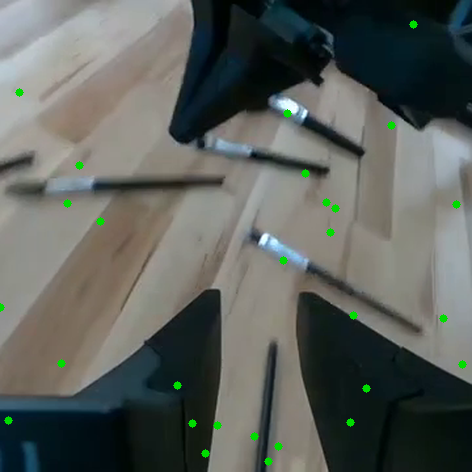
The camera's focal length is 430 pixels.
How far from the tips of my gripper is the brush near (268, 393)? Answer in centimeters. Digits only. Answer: 16.0
